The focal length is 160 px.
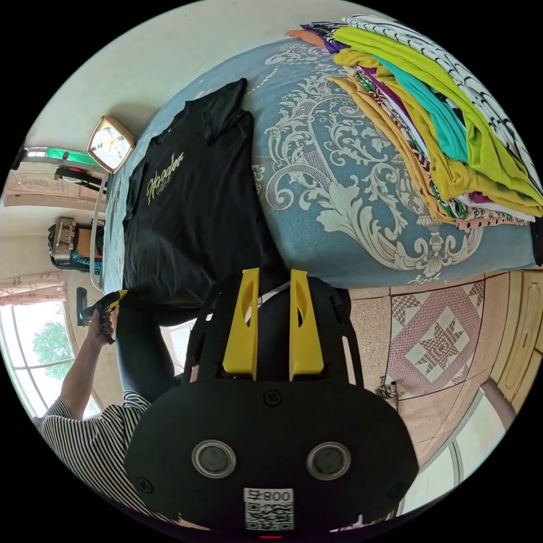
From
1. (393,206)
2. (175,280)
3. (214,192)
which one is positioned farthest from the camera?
(175,280)

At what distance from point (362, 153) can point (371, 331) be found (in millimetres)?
833

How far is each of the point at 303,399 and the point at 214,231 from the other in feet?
0.960

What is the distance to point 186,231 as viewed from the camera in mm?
311

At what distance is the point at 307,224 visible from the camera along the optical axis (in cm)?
21.3

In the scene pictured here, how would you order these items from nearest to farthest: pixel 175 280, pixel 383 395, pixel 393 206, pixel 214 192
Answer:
pixel 393 206 < pixel 214 192 < pixel 175 280 < pixel 383 395

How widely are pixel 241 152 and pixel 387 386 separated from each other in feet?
4.108

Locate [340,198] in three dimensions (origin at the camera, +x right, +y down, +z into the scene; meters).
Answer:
(0.092, -0.107, 0.194)

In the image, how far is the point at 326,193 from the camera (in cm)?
20.2

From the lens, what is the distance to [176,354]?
4.715ft

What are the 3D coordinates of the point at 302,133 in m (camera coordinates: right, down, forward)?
(0.052, -0.254, 0.214)

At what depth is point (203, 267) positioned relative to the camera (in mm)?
284

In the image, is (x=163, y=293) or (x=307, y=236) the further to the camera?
(x=163, y=293)

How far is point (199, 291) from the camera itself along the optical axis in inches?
12.60

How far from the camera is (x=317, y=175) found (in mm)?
207

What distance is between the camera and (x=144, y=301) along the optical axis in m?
0.473

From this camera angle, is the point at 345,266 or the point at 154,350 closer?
the point at 345,266

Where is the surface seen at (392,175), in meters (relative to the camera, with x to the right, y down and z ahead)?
(0.172, -0.145, 0.162)

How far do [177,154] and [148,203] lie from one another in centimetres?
20.1

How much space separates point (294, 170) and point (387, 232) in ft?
0.549

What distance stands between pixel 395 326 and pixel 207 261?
0.913 m

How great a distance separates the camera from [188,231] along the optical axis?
1.012 ft
